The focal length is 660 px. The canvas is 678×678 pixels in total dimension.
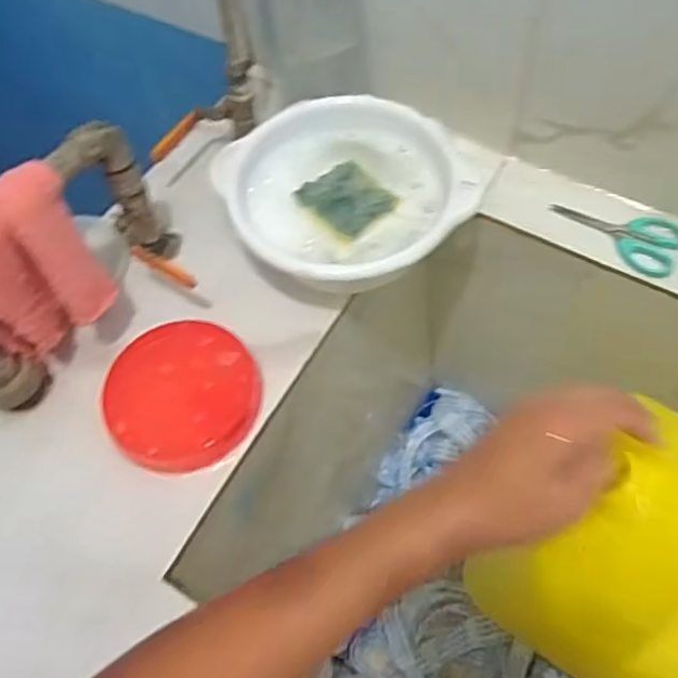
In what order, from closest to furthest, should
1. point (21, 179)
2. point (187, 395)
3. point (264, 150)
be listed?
point (21, 179) → point (187, 395) → point (264, 150)

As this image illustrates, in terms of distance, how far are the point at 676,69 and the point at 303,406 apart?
0.42 meters

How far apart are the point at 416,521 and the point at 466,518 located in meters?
0.03

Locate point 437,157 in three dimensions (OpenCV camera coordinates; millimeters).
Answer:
(90, -167, 577)

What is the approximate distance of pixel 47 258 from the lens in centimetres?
49.1

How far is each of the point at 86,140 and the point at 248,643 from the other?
0.35m

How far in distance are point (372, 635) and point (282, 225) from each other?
20.50 inches

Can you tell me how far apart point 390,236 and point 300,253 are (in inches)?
3.14

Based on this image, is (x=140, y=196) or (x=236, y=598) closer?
(x=236, y=598)

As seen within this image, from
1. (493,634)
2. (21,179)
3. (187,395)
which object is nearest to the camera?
(21,179)

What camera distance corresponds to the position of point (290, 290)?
1.928 ft

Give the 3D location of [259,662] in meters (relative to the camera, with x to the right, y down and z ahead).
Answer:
(-0.036, 0.149, 0.334)

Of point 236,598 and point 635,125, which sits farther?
point 635,125

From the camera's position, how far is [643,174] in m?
0.61

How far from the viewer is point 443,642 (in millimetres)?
812

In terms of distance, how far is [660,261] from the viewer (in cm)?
58.0

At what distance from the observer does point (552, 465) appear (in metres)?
0.34

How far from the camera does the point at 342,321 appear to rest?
60.5 cm

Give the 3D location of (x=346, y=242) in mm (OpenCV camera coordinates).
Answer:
(7, -86, 560)

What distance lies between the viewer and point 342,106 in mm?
593

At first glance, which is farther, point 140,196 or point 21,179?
point 140,196

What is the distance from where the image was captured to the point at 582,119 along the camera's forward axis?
0.56 meters

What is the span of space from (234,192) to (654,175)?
1.316 feet
